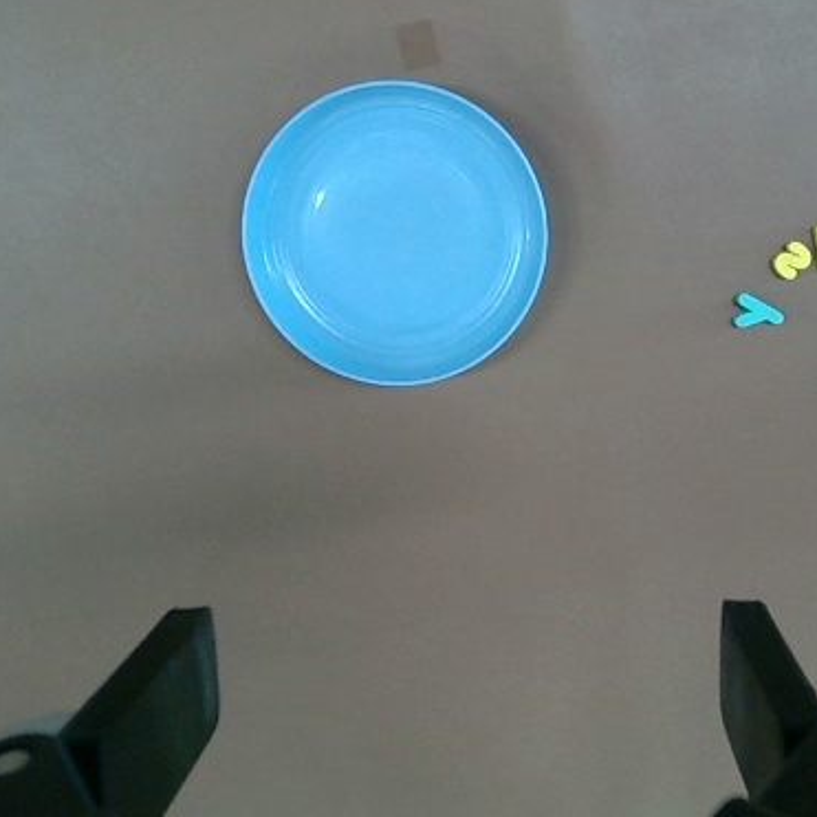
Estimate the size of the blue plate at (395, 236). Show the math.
Real size ≈ 20.0 cm
Opposite edges: (285, 123), (505, 343)
Apparent size = √((505 − 285)² + (343 − 123)²) = 311 px
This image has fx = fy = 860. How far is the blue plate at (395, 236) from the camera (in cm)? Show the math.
Distance from the camera = focal length × real size ÷ apparent size = 860 × 20.0 ÷ 311 = 55.3 cm
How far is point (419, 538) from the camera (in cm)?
60.9
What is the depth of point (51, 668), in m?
0.618
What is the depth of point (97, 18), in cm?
55.1
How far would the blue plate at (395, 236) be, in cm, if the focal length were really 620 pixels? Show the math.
Distance from the camera = focal length × real size ÷ apparent size = 620 × 20.0 ÷ 311 = 39.9 cm
